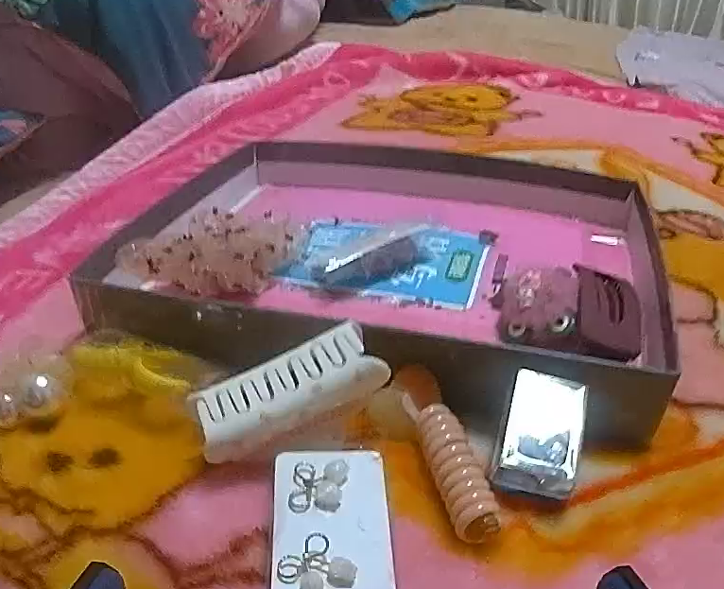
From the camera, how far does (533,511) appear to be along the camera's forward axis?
199 mm

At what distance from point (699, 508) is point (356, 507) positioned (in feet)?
0.458

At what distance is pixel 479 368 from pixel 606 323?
0.074 metres

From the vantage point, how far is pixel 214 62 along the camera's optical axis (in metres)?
0.664

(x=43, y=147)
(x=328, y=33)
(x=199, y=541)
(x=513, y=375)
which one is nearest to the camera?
(x=199, y=541)

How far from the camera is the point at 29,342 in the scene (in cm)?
31.2

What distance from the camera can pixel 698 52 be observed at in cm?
122.9

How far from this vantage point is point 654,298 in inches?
10.87

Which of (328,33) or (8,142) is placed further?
(328,33)

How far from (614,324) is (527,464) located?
94mm

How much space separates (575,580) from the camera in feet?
0.566

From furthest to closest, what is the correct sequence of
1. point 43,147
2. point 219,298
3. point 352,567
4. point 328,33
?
point 328,33 > point 43,147 > point 219,298 > point 352,567

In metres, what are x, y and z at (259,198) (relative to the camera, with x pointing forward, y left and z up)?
(0.455, 0.080, 0.078)

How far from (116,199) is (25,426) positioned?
0.987ft

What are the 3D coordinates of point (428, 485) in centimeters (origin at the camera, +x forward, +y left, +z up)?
(21.0, -2.5, -7.1)

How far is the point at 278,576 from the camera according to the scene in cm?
16.6

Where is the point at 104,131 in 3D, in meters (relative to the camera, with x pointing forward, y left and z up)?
(0.674, 0.323, 0.221)

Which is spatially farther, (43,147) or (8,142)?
(43,147)

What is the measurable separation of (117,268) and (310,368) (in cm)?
17.6

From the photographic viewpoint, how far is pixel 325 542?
17.4 centimetres

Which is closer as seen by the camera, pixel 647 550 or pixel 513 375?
pixel 647 550

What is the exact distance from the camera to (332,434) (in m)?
0.223

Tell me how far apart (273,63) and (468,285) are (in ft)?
2.446
